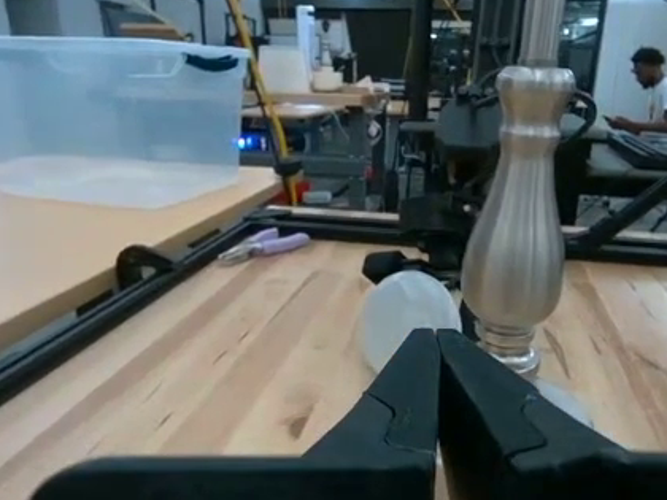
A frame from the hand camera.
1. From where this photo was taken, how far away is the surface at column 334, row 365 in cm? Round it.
It's 43 cm away.
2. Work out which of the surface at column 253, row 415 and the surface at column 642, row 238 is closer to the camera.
The surface at column 253, row 415.
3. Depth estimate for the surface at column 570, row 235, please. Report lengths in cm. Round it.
It's roughly 65 cm from the lens.
